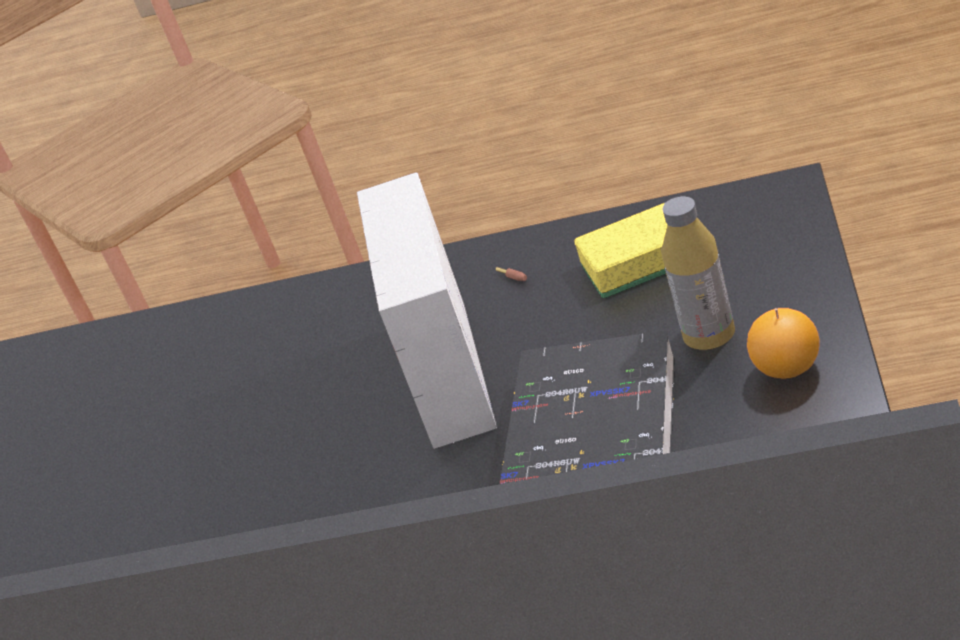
Q1. Camera-to-sponge at x=624, y=252 range?
[A] 3.2 ft [B] 1.9 ft [C] 1.2 ft [D] 5.2 ft
A1. [D]

Q2. Which one is less deep in the scene, the box at x=424, y=311 or pixel x=446, y=633?
[A] pixel x=446, y=633 [B] the box at x=424, y=311
A2. [A]

Q3. Please compare the book at x=590, y=405 and pixel x=3, y=297 and say which is nearer to the camera.
[A] the book at x=590, y=405 [B] pixel x=3, y=297
A3. [A]

Q4. From the camera, how far is the bottle at x=695, y=277?
[A] 16.7 ft [B] 2.5 ft [C] 8.9 ft [D] 4.7 ft
A4. [D]

Q5. Range to pixel x=607, y=447?
[A] 4.5 ft [B] 3.0 ft
A5. [A]

Q6. Where along the depth axis is pixel x=637, y=338, counting from the camera?
[A] 3.4 ft [B] 4.8 ft
A6. [B]

Q7. Distance of pixel x=3, y=297 relative to the book at x=590, y=405?
[A] 2.2 ft [B] 7.1 ft [C] 3.3 ft [D] 4.8 ft
A7. [B]

